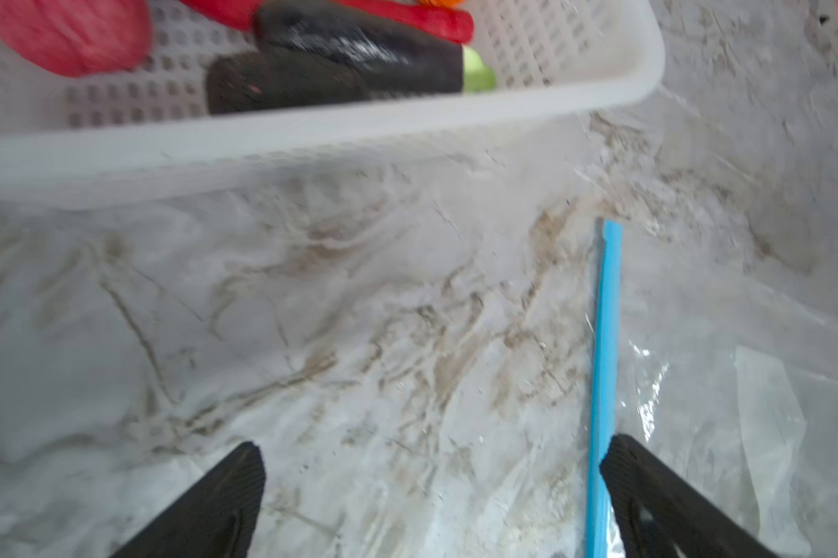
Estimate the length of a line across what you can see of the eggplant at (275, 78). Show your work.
True size ≈ 7.3 cm
Opposite edges: (205, 85), (355, 71)
Size in pixels = √((355 − 205)² + (85 − 71)²) = 151 px
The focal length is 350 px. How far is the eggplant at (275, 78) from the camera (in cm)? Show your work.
Distance = focal length × true size / size in pixels = 350 × 7.3 / 151 = 16.9 cm
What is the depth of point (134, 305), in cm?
18.4
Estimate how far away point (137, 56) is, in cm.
19.0
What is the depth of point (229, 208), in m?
0.208
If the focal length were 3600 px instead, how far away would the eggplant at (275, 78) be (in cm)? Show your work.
Distance = focal length × true size / size in pixels = 3600 × 7.3 / 151 = 174.0 cm
